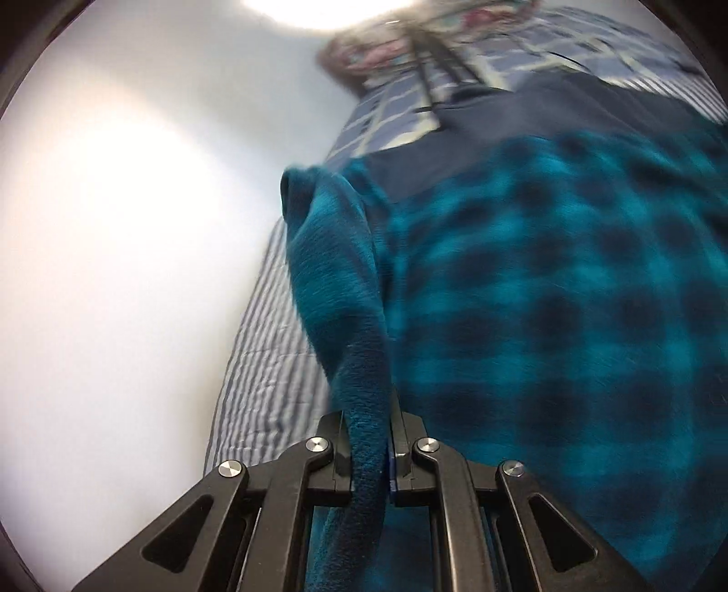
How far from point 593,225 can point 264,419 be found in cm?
35.6

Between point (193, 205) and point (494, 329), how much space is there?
507 millimetres

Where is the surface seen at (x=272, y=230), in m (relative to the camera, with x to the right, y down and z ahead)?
(-0.186, -0.161, 0.530)

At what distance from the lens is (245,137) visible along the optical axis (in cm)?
47.8

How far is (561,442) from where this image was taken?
10.8 centimetres

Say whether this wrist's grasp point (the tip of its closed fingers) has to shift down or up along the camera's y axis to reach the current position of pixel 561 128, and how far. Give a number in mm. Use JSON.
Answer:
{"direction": "up", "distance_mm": 205}

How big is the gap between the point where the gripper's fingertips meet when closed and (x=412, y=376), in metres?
0.06

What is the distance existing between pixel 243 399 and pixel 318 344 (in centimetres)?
28.4

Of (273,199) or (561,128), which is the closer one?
(561,128)

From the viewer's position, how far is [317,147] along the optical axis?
621 mm

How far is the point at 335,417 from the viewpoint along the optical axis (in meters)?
0.10

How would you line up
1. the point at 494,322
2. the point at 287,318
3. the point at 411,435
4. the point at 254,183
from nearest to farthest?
the point at 411,435 → the point at 494,322 → the point at 287,318 → the point at 254,183

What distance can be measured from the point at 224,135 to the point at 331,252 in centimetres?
54.6

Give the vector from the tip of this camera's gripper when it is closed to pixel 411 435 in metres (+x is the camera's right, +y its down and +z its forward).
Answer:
(0.015, 0.007, -0.042)

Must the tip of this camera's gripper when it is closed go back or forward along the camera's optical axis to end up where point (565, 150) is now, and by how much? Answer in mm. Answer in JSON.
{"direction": "forward", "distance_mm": 32}

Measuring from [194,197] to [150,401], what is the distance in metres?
0.36

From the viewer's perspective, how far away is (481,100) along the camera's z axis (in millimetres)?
248

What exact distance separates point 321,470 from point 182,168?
55.1cm

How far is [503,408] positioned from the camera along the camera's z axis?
13.8cm

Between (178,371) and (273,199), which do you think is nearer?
(178,371)

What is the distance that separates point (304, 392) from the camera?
0.26 m

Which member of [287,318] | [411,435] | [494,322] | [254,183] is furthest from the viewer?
[254,183]

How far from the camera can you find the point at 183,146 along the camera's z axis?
0.38m

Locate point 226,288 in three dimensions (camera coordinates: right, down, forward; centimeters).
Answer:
(-24.5, -3.8, 45.6)

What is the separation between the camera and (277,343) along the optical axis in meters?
0.33

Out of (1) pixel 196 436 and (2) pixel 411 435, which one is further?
(1) pixel 196 436

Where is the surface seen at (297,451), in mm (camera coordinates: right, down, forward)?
(-20, 44, 76)
